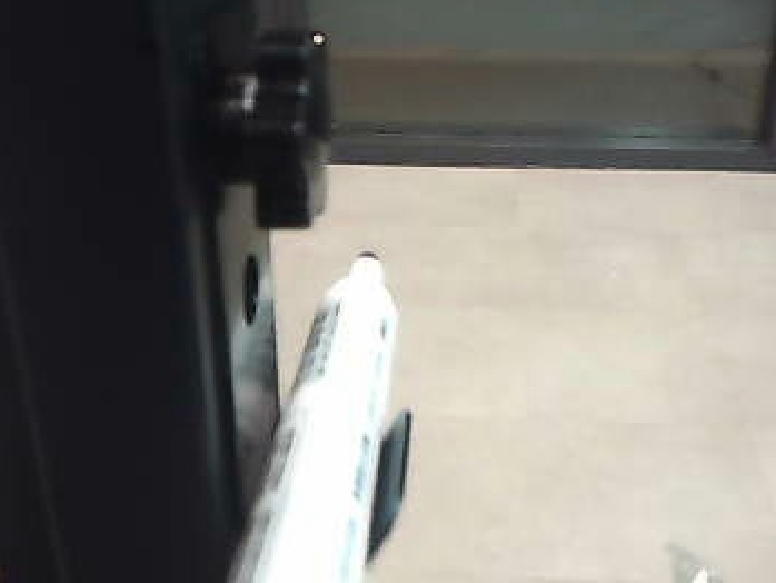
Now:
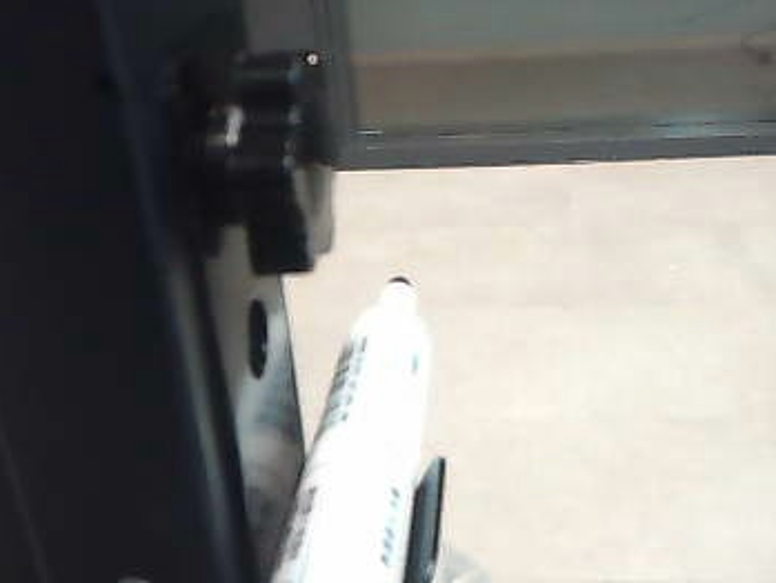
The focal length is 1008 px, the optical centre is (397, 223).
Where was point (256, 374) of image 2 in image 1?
[248, 322]
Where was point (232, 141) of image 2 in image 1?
[248, 106]
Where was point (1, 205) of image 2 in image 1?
[41, 149]
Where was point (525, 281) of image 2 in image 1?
[471, 282]
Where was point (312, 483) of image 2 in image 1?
[290, 426]
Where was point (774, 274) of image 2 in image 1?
[712, 287]
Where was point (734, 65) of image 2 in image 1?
[685, 81]
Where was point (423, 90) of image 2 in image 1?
[380, 87]
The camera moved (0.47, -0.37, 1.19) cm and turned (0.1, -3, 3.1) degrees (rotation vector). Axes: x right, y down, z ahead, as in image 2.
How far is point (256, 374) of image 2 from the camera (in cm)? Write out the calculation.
In image 1: (248, 322)
Lens distortion: small
Corrected for the turn = (248, 322) rotated by (-0.1, 3, -3.1) degrees = (307, 330)
Parallax in x = 307 - 256 = 51 px
Pixels from centre = 307 - 397 = -90 px
Depth = (focal length * move right - pixels from centre * move ahead) / parallax = (1008 * 0.47 - (-90) * 1.19) / 51 = (473.76 - (-107.1)) / 51 = 580.86 / 51 = 11.4 cm
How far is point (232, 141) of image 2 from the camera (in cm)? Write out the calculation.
In image 1: (248, 106)
Lens distortion: small
Corrected for the turn = (248, 106) rotated by (-0.1, 3, -3.1) degrees = (296, 115)
Parallax in x = 296 - 232 = 64 px
Pixels from centre = 296 - 397 = -101 px
Depth = (focal length * move right - pixels from centre * move ahead) / parallax = (1008 * 0.47 - (-101) * 1.19) / 64 = (473.76 - (-120.19)) / 64 = 593.95 / 64 = 9.3 cm
